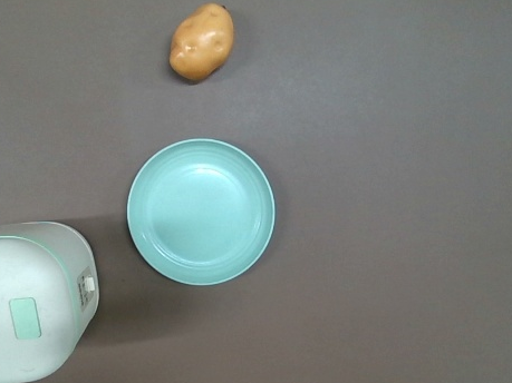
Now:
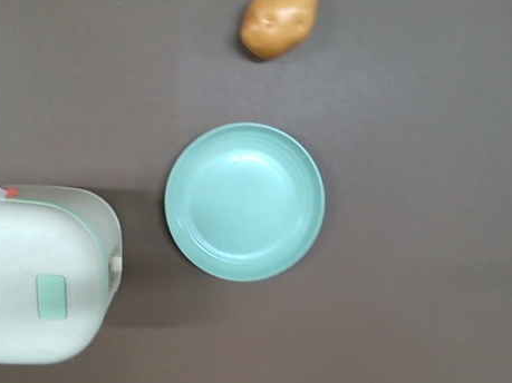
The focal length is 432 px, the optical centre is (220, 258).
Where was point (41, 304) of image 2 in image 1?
[17, 326]
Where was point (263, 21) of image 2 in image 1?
[186, 48]
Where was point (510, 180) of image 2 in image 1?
[448, 153]
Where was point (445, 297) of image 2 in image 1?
[410, 273]
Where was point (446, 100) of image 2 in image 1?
[372, 90]
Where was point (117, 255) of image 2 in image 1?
[89, 276]
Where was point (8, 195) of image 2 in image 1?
out of view
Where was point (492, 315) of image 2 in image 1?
[459, 283]
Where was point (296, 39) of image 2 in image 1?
[218, 59]
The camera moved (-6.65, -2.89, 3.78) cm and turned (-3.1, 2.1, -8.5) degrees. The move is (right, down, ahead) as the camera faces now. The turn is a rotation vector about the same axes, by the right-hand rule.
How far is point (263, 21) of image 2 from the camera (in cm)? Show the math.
In image 1: (186, 48)
Lens distortion: small
Without the rotation = (186, 48) rotated by (3.1, -2.1, 8.5) degrees = (203, 14)
Shift in x = 203 - 263 = -60 px
Pixels from centre = 203 - 220 = -17 px
Depth = (focal length * move right - pixels from centre * move ahead) / shift = (432 * (-6.65) - (-17) * 3.78) / (-60) = (-2872.8 - (-64.26)) / (-60) = -2808.54 / (-60) = 46.8 cm
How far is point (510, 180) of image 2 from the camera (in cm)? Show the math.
In image 1: (448, 153)
Lens distortion: small
Without the rotation = (448, 153) rotated by (3.1, -2.1, 8.5) degrees = (445, 164)
Shift in x = 445 - 510 = -65 px
Pixels from centre = 445 - 220 = 225 px
Depth = (focal length * move right - pixels from centre * move ahead) / shift = (432 * (-6.65) - 225 * 3.78) / (-65) = (-2872.8 - 850.5) / (-65) = -3723.3 / (-65) = 57.3 cm
